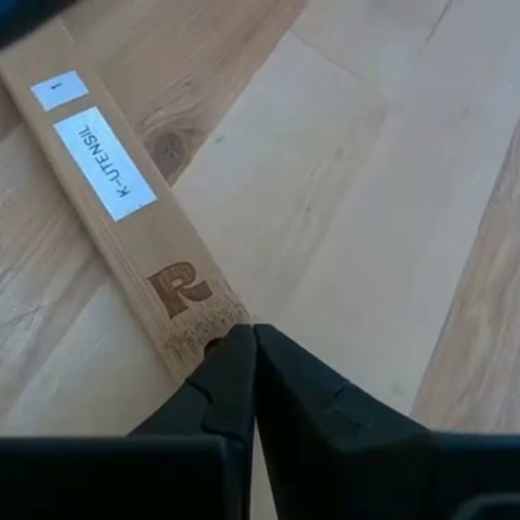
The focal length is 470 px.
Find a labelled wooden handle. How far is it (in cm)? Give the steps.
Location: (185, 304)
Edges: (83, 220), (160, 173)
Span in the image = sqrt((160 - 83)^2 + (220 - 173)^2) = 90 px
Actual span: about 2.3 cm
Distance = focal length * actual span / span in the image = 470 * 2.3 / 90 = 12.0 cm
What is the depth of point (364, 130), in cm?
14.9
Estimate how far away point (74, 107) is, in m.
0.122
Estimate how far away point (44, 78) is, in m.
0.122
